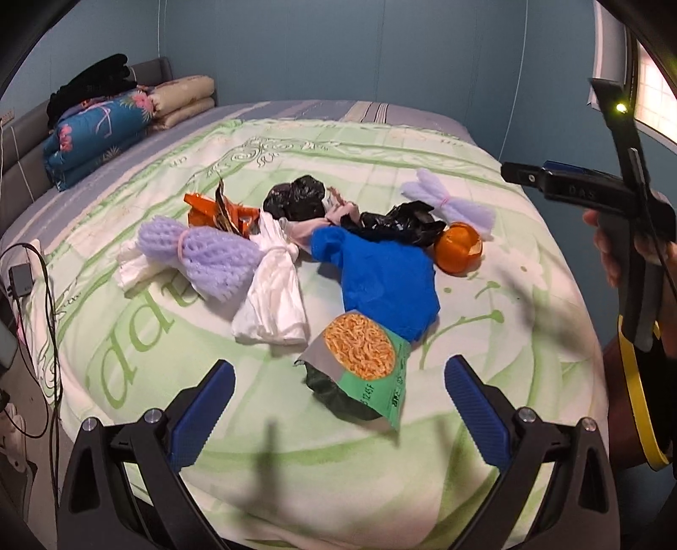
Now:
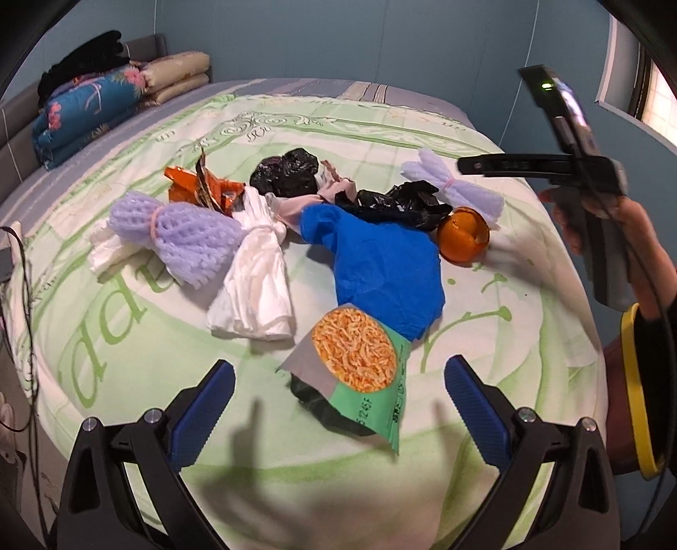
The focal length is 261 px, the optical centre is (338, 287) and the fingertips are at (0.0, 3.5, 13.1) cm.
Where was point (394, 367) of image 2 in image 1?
[393, 361]
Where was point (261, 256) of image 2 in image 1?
[278, 272]
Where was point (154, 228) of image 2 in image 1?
[181, 249]
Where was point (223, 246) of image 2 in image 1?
[244, 265]
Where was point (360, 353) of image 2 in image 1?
[364, 349]
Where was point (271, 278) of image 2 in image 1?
[287, 292]
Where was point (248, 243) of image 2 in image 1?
[266, 262]
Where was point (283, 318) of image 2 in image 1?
[298, 324]
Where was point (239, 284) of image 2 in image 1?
[261, 296]
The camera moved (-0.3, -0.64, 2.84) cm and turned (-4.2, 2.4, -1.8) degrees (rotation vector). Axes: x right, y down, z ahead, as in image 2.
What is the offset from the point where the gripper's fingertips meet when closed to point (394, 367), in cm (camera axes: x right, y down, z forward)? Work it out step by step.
Match in image 1: (393, 361)
Lens distortion: small
Corrected for the turn = (393, 361) rotated by (4.2, -2.4, 1.8) degrees = (379, 342)
Parallax in y = 342 − 367 = -25 px
Pixels from centre = 342 − 287 = 55 px
Depth = (focal length × move down − pixels from centre × move ahead) ÷ parallax = (261 × (-0.64) − 55 × 2.84) ÷ (-25) = (-167.04 − 156.2) ÷ (-25) = -323.24 ÷ (-25) = 12.9 cm
Right of the camera ≈ 2.9 cm
Down from the camera ≈ 4.2 cm
Offset = (right, down, depth) − fingertips = (2.9, 4.2, 12.9) − (0.0, 3.5, 13.1) = (2.9, 0.7, -0.2) cm
Between the fingers? maybe
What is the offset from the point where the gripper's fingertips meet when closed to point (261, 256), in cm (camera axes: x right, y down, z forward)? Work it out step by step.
Match in image 1: (278, 272)
Lens distortion: small
Corrected for the turn = (278, 272) rotated by (4.2, -2.4, 1.8) degrees = (267, 250)
Parallax in x = 267 − 261 = 6 px, too small to triangulate
Estimated depth ≈ 16.8 cm
Right of the camera ≈ -5.2 cm
Down from the camera ≈ -2.1 cm
Offset = (right, down, depth) − fingertips = (-5.2, -2.1, 16.8) − (0.0, 3.5, 13.1) = (-5.2, -5.6, 3.7) cm
Between the fingers? no
